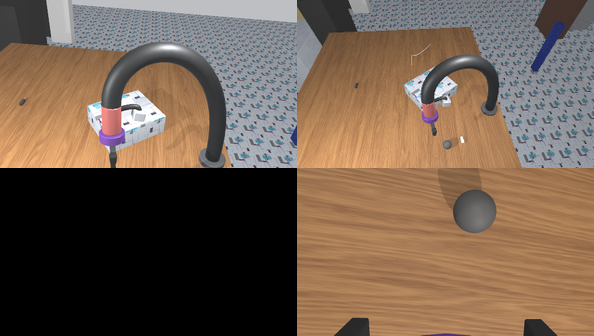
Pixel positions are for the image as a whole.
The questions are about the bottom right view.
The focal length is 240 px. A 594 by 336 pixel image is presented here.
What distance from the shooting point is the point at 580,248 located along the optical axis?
0.30 metres

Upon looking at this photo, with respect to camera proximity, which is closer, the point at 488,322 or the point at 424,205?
the point at 424,205

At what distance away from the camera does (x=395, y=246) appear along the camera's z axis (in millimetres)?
253

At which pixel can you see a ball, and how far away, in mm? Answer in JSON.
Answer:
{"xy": [474, 211], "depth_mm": 220}

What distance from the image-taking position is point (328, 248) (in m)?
0.24

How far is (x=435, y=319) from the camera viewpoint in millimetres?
278

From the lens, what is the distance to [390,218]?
246 millimetres

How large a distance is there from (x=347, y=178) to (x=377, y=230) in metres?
0.06

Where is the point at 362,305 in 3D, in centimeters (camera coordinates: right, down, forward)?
(-8.8, 5.6, 25.7)

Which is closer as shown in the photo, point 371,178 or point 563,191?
point 371,178

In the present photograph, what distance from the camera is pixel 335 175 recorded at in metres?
0.23

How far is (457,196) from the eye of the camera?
0.26 meters

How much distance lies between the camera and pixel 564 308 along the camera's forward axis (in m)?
0.31

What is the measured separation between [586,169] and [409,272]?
23.6cm

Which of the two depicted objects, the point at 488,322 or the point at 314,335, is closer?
the point at 314,335

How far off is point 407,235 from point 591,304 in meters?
0.26

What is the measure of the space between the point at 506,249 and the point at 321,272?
19.7cm

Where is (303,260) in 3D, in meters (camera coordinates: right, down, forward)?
(-0.137, 0.008, 0.237)
